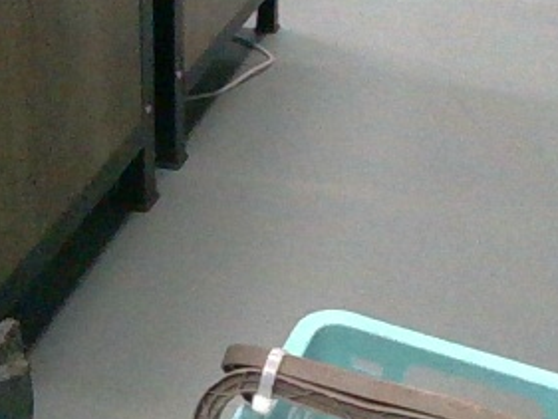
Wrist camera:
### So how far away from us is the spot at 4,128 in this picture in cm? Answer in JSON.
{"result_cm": 70.6}

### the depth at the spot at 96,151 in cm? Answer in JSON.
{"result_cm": 92.0}

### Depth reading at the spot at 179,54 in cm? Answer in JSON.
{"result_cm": 107.6}

